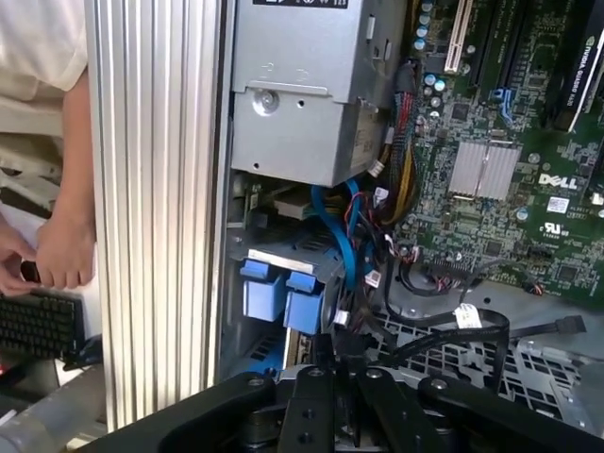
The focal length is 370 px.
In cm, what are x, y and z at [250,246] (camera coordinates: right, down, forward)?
(-3.4, 1.0, 24.6)

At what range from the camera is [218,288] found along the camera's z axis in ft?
0.79

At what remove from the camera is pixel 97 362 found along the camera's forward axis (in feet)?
2.17

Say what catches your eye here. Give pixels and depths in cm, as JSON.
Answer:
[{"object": "disk", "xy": [265, 295], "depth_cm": 24.3}]

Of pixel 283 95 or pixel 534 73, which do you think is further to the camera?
pixel 534 73

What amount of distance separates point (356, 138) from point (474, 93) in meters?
0.13

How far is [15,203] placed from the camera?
0.83m

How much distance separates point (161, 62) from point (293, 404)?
1.359 feet

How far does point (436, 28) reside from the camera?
284 mm

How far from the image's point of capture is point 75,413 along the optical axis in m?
0.57

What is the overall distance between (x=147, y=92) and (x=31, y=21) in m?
0.20

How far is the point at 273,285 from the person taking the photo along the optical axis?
239 mm

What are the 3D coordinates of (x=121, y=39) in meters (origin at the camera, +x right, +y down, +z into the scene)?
(-0.205, -0.216, 0.416)

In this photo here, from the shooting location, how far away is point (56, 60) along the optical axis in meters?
0.50

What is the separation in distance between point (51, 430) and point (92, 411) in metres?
0.06

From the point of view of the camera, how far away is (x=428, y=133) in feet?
1.01

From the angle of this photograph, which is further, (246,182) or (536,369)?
(536,369)

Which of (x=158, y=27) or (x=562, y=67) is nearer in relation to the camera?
(x=562, y=67)
